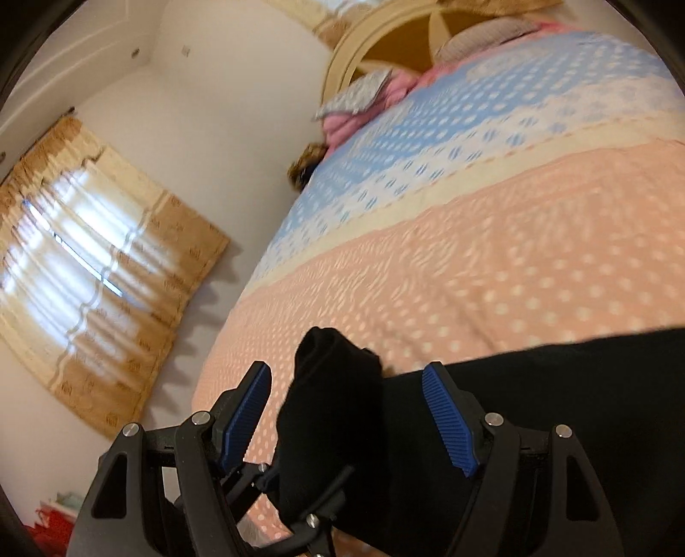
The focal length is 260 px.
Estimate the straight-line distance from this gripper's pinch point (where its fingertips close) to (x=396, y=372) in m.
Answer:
0.107

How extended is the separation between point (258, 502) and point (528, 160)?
0.543 meters

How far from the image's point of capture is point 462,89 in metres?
0.533

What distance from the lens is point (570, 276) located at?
13.1 centimetres

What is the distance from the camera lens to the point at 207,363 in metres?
0.722

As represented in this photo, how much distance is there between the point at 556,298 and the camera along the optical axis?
134 millimetres

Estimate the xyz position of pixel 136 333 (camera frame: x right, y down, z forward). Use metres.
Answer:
(-1.186, 0.216, 1.136)

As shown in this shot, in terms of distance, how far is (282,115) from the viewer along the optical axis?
1674 mm

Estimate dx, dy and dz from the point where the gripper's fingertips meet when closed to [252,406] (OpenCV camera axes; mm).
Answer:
(-37, 7, -38)

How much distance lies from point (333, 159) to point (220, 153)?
116.6 cm

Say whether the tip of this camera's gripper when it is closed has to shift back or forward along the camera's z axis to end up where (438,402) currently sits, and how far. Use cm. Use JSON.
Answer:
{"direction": "back", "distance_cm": 3.5}

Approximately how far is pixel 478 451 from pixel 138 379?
5.431 ft

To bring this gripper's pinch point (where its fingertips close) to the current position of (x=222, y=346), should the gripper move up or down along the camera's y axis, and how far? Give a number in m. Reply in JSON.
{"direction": "down", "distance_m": 0.108}

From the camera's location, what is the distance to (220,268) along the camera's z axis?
1.608 m

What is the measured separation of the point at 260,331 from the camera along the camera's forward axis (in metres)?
0.528

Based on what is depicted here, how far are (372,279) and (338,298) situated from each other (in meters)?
0.064

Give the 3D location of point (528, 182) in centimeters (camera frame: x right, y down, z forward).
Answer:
(19.8, -12.1, 21.5)

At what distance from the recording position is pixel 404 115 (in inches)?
30.32

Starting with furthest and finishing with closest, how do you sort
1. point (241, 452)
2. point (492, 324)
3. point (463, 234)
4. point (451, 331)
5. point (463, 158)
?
point (463, 158) → point (463, 234) → point (451, 331) → point (492, 324) → point (241, 452)

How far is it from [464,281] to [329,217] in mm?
459

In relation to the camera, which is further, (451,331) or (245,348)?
(245,348)

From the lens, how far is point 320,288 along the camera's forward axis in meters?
0.440

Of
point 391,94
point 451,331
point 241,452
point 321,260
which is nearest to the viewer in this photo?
point 241,452

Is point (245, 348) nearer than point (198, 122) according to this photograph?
Yes

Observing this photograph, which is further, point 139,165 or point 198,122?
point 198,122

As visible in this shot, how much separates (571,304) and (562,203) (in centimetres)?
11.3

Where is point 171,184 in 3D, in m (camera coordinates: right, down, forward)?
(-1.199, -0.759, 1.409)
